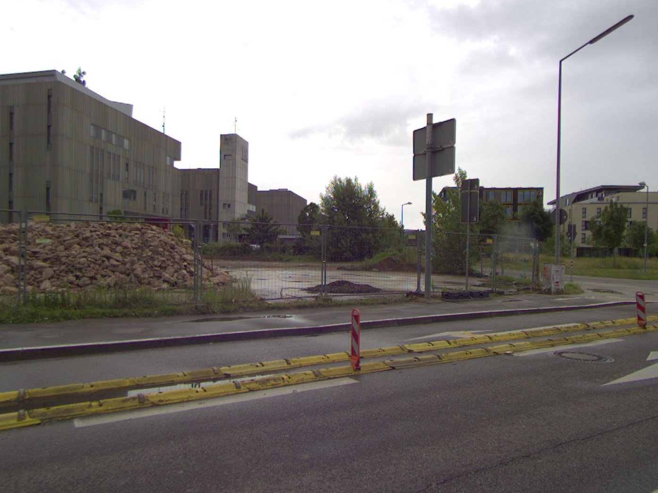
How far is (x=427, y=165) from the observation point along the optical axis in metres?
13.6

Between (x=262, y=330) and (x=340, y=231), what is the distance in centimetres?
3893

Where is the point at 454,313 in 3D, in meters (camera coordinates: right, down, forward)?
(2.93, 1.52, 11.21)

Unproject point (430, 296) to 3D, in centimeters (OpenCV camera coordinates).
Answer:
(282, 136, 1333)

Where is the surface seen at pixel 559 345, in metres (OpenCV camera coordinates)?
(3.67, 1.52, 7.75)

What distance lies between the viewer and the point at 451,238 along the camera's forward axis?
29702 millimetres

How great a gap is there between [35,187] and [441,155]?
222ft

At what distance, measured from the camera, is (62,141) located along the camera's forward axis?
6428 centimetres

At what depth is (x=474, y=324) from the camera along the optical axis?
992 cm

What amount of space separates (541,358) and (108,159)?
80480 millimetres

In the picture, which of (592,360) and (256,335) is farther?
(256,335)

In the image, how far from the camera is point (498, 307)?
39.9 feet

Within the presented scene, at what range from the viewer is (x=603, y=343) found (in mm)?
7973

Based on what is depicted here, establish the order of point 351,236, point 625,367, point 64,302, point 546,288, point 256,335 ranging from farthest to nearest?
1. point 351,236
2. point 546,288
3. point 64,302
4. point 256,335
5. point 625,367

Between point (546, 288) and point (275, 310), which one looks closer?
point (275, 310)

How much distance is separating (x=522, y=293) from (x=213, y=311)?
33.7 ft

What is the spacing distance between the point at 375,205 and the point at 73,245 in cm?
3581

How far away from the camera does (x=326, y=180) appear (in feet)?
162

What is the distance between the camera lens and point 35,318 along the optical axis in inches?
316

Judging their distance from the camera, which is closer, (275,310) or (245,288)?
(275,310)

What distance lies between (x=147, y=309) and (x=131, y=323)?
4.03 ft

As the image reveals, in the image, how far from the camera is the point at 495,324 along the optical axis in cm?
993

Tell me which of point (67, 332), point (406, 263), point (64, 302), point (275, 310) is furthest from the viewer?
point (406, 263)
